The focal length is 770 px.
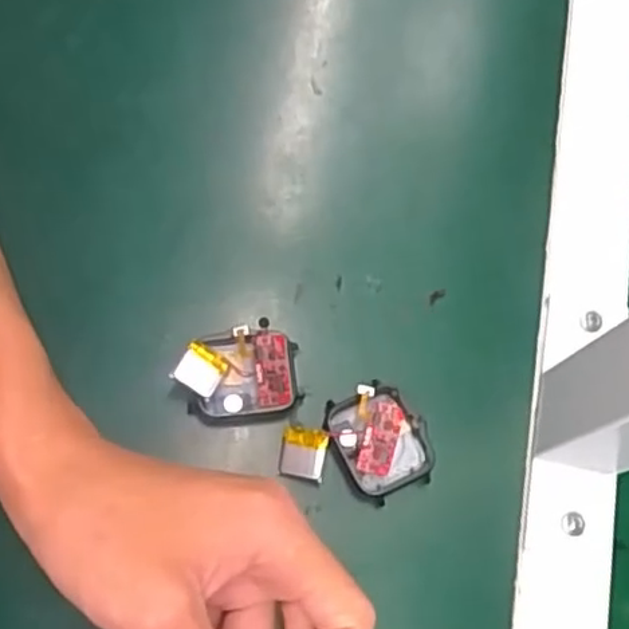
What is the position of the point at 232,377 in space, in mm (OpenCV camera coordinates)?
(-36, 28, 330)

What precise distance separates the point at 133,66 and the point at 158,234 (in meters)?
0.090

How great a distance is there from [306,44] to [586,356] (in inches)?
8.19

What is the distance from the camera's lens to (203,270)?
1.162 feet

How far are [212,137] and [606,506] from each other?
0.250m

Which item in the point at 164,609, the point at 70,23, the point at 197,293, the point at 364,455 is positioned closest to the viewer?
the point at 164,609

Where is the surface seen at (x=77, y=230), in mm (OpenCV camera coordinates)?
(-110, -38, 354)

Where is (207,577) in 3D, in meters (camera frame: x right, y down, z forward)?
(-0.035, 0.086, 0.242)

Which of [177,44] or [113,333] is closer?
[113,333]

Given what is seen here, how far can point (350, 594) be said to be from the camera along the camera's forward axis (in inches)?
9.89

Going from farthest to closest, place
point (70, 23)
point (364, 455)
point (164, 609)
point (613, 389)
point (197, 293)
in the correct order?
point (70, 23)
point (197, 293)
point (364, 455)
point (613, 389)
point (164, 609)

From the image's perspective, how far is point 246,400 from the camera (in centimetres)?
32.6

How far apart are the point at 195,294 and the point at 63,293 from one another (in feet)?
0.191

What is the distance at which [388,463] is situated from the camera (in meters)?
0.317

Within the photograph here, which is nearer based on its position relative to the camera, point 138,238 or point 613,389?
point 613,389

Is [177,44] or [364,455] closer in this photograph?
[364,455]

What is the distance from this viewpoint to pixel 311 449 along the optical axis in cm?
31.6

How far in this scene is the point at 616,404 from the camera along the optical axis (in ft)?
0.894

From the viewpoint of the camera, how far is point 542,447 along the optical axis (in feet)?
1.071

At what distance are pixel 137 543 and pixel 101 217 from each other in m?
0.178

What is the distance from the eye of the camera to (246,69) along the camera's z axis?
397 mm

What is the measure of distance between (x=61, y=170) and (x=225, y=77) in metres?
0.095

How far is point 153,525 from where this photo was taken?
9.32 inches
